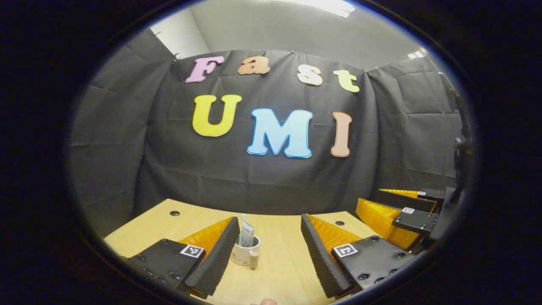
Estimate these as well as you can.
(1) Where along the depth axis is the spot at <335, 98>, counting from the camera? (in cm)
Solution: about 90.7 centimeters
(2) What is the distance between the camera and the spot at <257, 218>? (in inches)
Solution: about 28.9 inches
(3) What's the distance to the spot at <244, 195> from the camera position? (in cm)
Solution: about 86.5 centimeters
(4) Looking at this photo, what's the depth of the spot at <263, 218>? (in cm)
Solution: about 74.0 centimeters
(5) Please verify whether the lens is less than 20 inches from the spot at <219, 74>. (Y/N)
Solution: N
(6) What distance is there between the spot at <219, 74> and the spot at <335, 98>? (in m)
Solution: about 0.997 meters
